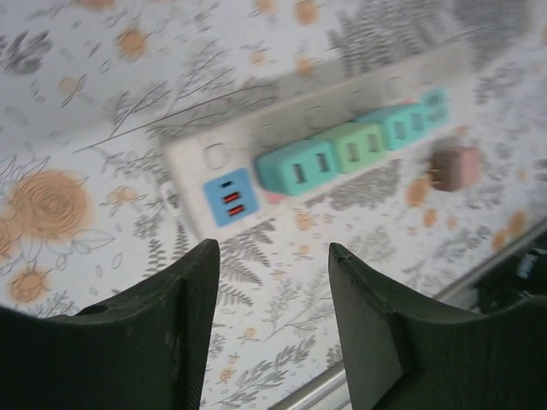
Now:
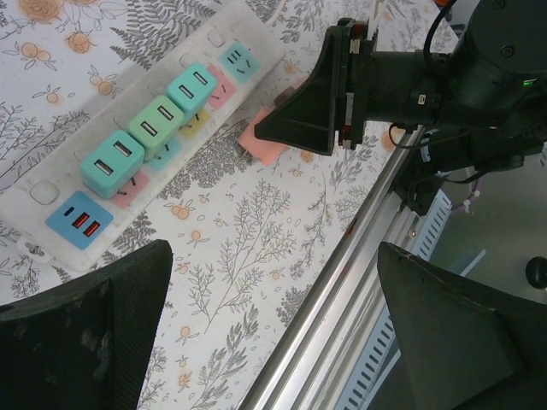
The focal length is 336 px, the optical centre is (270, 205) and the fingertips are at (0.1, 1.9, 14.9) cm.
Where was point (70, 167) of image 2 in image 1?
[249, 142]
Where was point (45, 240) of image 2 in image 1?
[195, 203]
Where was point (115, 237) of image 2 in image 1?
[249, 227]
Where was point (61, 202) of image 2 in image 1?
[225, 172]
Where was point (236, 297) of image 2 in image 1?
[304, 322]
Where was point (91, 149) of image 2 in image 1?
[277, 135]
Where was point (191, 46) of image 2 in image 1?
[403, 72]
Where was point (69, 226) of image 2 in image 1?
[219, 199]
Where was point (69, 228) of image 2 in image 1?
[219, 201]
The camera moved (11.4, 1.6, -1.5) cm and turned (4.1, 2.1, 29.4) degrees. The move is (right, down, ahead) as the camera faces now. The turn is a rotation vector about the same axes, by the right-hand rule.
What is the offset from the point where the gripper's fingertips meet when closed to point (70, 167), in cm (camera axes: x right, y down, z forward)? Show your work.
Match in image 1: (249, 142)
Lens distortion: small
With the camera's turn undone = (249, 142) rotated by (-4.1, -2.1, -29.4) degrees = (215, 187)
Shift in x = 215 - 70 = 145 px
Pixels from centre = 215 - 270 = -55 px
Depth = (focal length × move right - pixels from centre × move ahead) / shift = (336 × 11.4 - (-55) × (-1.5)) / 145 = (3830.4 - 82.5) / 145 = 3747.9 / 145 = 25.8 cm
Right of the camera ≈ -15.5 cm
Down from the camera ≈ -2.9 cm
Offset = (right, down, depth) - fingertips = (-15.5, -2.9, 25.8) - (0.1, 1.9, 14.9) = (-15.6, -4.8, 10.9) cm
Is that point where the fingertips would close? no
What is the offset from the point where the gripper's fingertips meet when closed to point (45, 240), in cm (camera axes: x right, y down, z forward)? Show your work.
Match in image 1: (195, 203)
Lens distortion: small
With the camera's turn undone = (195, 203) rotated by (-4.1, -2.1, -29.4) degrees = (197, 267)
Shift in x = 197 - 45 = 152 px
Pixels from centre = 197 - 270 = -73 px
Depth = (focal length × move right - pixels from centre × move ahead) / shift = (336 × 11.4 - (-73) × (-1.5)) / 152 = (3830.4 - 109.5) / 152 = 3720.9 / 152 = 24.5 cm
Right of the camera ≈ -16.6 cm
Down from the camera ≈ 2.6 cm
Offset = (right, down, depth) - fingertips = (-16.6, 2.6, 24.5) - (0.1, 1.9, 14.9) = (-16.7, 0.7, 9.6) cm
Is that point where the fingertips would close? no
